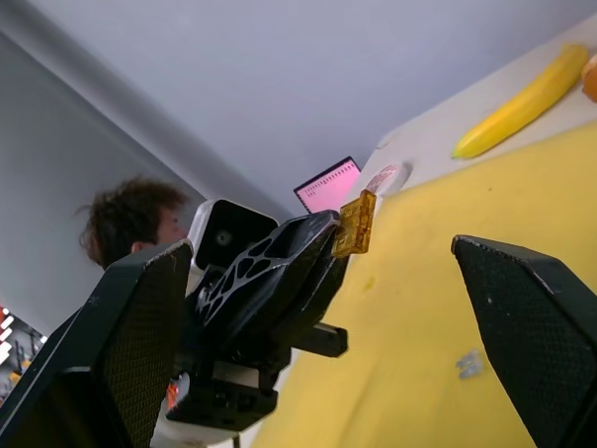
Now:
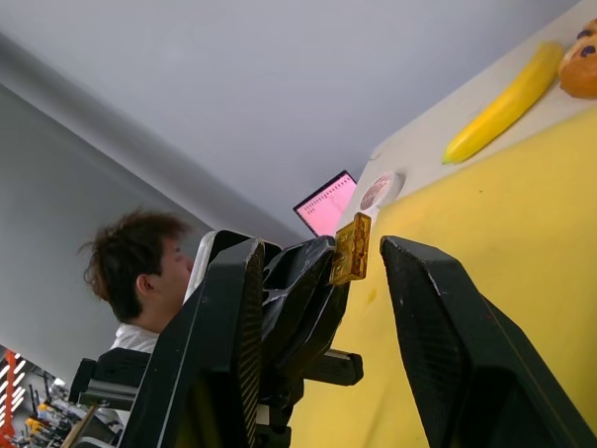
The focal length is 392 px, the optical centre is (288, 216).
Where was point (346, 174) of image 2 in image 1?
[350, 160]
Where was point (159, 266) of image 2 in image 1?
[155, 235]
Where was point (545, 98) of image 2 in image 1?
[564, 100]
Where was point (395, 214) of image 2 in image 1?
[399, 204]
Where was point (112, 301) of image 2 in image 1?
[106, 265]
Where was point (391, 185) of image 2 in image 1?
[397, 175]
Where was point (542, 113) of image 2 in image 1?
[559, 116]
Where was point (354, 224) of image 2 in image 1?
moved
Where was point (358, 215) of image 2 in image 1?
moved
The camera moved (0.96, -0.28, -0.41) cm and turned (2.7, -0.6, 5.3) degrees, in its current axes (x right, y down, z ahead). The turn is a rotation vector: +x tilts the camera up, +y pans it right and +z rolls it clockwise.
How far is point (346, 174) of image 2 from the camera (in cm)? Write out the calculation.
In image 1: (350, 160)
Lens distortion: small
Corrected for the turn = (350, 160) rotated by (-2.7, 0.6, -5.3) degrees = (349, 173)
Disparity in x = 349 − 346 = 3 px, too small to triangulate
Depth by eye ≈ 110.5 cm
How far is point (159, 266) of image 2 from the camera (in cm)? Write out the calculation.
In image 1: (155, 235)
Lens distortion: small
Corrected for the turn = (155, 235) rotated by (-2.7, 0.6, -5.3) degrees = (162, 265)
Disparity in x = 162 − 159 = 3 px, too small to triangulate
Depth by eye ≈ 85.4 cm
